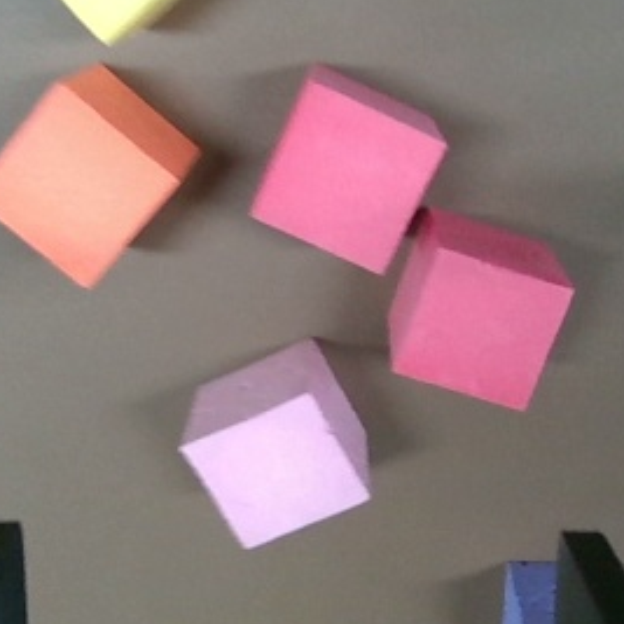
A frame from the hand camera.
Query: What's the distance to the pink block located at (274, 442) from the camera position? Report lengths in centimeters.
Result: Its depth is about 39.5 cm.
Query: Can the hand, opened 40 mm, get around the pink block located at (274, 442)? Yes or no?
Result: No
